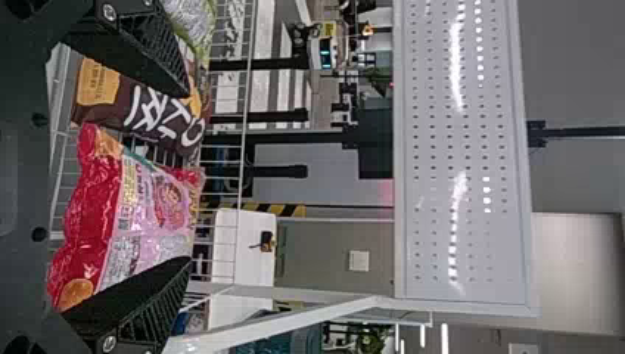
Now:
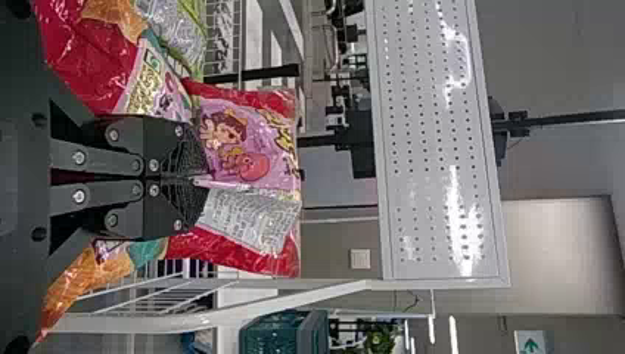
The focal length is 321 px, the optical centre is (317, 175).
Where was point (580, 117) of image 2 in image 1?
[600, 131]
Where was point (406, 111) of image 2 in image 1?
[431, 113]
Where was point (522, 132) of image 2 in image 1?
[539, 142]
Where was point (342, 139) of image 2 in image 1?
[350, 137]
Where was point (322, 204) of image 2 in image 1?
[323, 202]
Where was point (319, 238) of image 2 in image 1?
[317, 237]
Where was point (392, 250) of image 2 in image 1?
[407, 265]
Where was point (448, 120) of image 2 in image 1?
[479, 125]
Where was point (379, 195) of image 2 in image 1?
[396, 203]
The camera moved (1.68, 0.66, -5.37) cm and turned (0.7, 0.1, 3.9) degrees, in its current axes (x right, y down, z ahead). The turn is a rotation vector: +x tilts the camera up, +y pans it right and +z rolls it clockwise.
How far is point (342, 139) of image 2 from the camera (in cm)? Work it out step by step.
Same point in image 1: (350, 137)
Lens distortion: small
With the camera's turn undone = (350, 137) rotated by (-0.7, -0.1, -3.9) degrees = (347, 139)
Parallax in x = 347 - 342 = 5 px, too small to triangulate
Depth ≈ 146.6 cm
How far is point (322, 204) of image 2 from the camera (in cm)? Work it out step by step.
Same point in image 1: (323, 202)
Lens distortion: small
With the camera's turn undone = (323, 202) rotated by (-0.7, -0.1, -3.9) degrees = (324, 205)
Parallax in x = 324 - 322 = 2 px, too small to triangulate
Depth ≈ 221.2 cm
